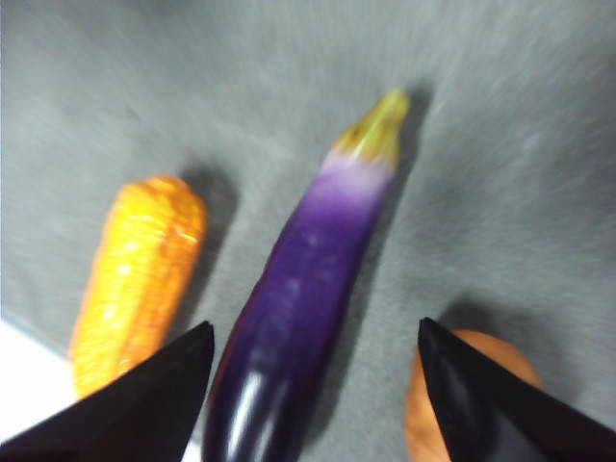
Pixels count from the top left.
The distance separating pixel [165, 58] and the eggplant at [308, 280] is roughly 166 mm.
The range from the camera to the eggplant at [308, 280] is 181 mm.
Pixel [559, 141] lies at roughly 197 mm from the camera.
Of pixel [254, 438] and pixel [356, 255], the one with the larger depth is pixel [356, 255].
The distance separating pixel [34, 281] and pixel [356, 255] is roughly 218 mm.
From the viewpoint of this photo, pixel [281, 369] is 169 mm away.
